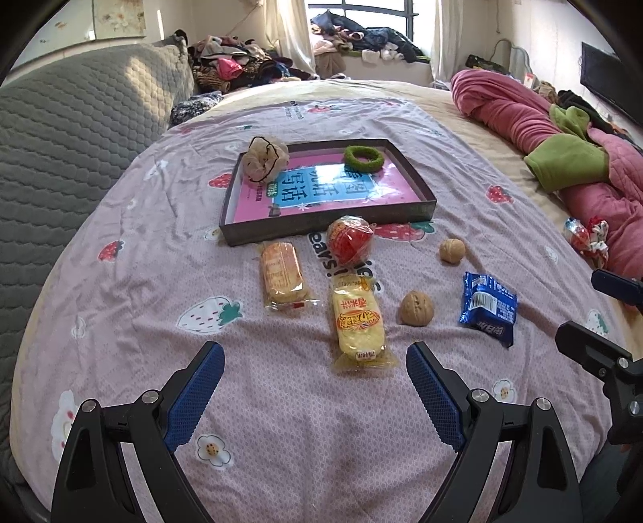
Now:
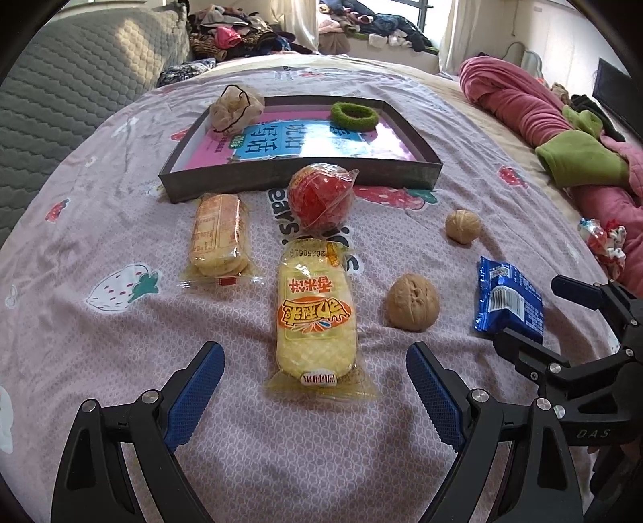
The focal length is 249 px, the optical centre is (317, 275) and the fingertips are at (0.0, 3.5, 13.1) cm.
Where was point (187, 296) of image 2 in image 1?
[270, 317]
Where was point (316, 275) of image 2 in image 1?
[356, 297]
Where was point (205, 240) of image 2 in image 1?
[277, 279]
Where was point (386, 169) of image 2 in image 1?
[395, 210]
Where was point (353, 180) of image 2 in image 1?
[373, 231]
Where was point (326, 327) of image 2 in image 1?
[366, 326]
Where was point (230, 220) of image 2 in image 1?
[292, 263]
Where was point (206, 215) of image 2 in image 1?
[272, 260]
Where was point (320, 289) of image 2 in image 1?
[360, 305]
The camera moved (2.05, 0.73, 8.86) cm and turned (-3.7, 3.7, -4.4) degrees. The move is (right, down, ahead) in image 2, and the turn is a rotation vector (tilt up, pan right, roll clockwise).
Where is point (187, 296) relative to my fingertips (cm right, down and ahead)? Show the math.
In image 1: (270, 317)
Lens distortion: too large to triangulate
Depth by eye ≈ 14.5 cm
Right of the camera ≈ -8.5 cm
Down from the camera ≈ 1.4 cm
From the fingertips = (right, down, depth) − fingertips = (-8.5, 1.4, 14.5) − (0.0, 3.5, 13.1) = (-8.5, -2.1, 1.4) cm
Would the fingertips close on that exact spot? no
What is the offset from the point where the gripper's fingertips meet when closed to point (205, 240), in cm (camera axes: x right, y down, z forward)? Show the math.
In image 1: (277, 279)
Lens distortion: too large to triangulate
Depth by eye ≈ 15.4 cm
Right of the camera ≈ -7.6 cm
Down from the camera ≈ -2.4 cm
From the fingertips = (right, down, depth) − fingertips = (-7.6, -2.4, 15.4) − (0.0, 3.5, 13.1) = (-7.6, -5.9, 2.3) cm
Would the fingertips close on that exact spot? no
